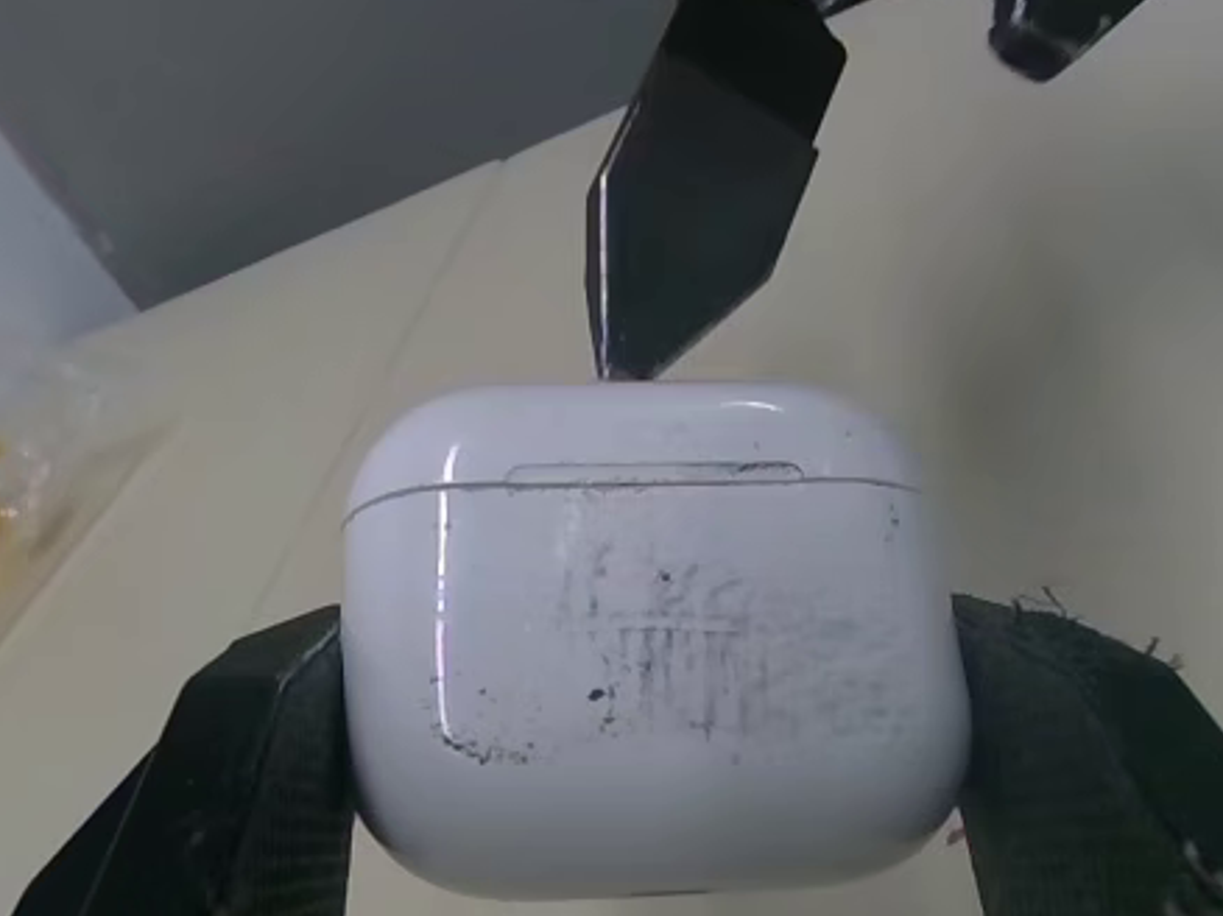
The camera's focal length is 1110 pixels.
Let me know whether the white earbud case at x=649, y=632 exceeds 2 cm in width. Yes
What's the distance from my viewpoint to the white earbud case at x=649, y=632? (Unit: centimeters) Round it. 8 cm
